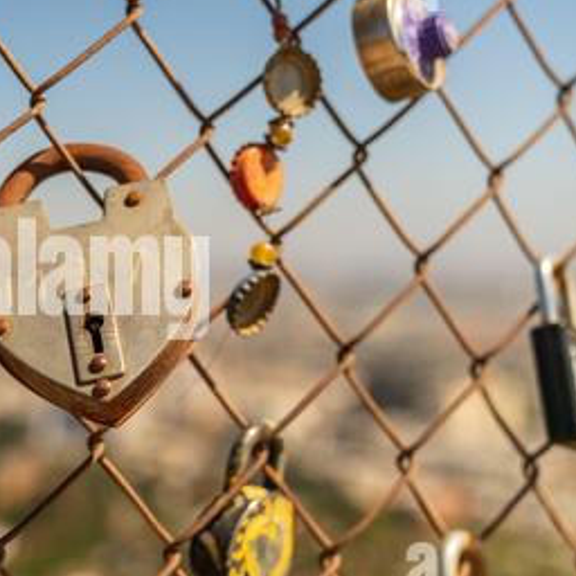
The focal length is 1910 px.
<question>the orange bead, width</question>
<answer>2.1 centimeters</answer>
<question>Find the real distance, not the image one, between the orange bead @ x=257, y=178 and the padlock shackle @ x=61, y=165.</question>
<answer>11.0 centimeters</answer>
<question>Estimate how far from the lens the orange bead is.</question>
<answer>80.3 centimeters</answer>
